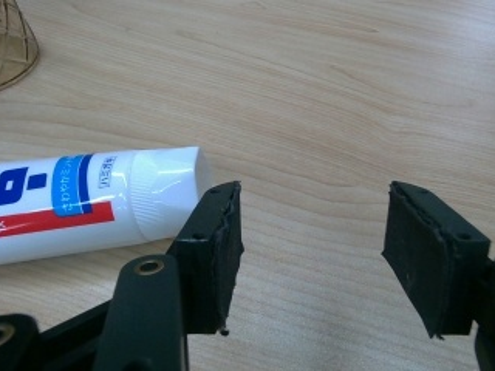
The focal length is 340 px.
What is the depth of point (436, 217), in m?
0.079
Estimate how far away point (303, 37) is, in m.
0.252
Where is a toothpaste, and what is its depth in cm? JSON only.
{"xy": [67, 203], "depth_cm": 12.6}
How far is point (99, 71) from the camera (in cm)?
21.8
